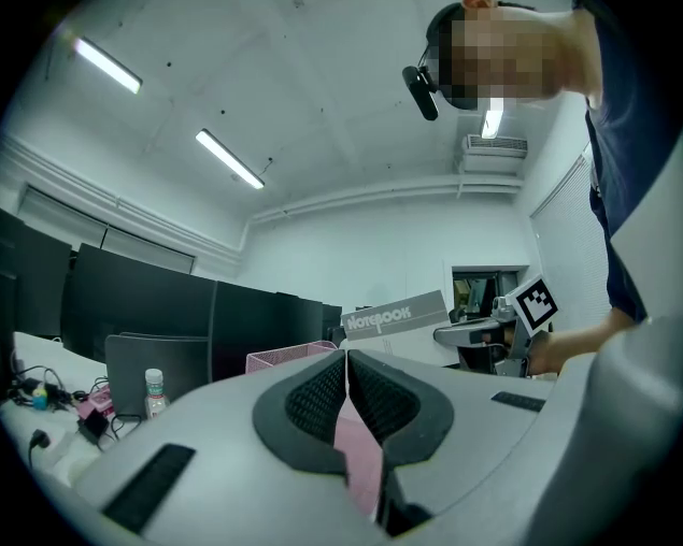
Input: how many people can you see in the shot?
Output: there's just one person.
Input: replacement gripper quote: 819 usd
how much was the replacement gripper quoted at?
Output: 819 usd
Input: Kindly provide the distance between the surface at [209, 177] and the notebook at [394, 317]. Reply in plain English.
Output: I get 387 cm.
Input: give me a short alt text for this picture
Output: fisheye gripper view of an office workspace
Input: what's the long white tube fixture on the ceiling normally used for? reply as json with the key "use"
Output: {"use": "lighting up the room"}
Input: Estimate depth: the surface at [278, 203]. Reply in plain English.
Output: Close to 335 cm.
Input: What is the depth value of the notebook at [394, 317]? Reply in plain English.
Output: It's about 27 cm away.
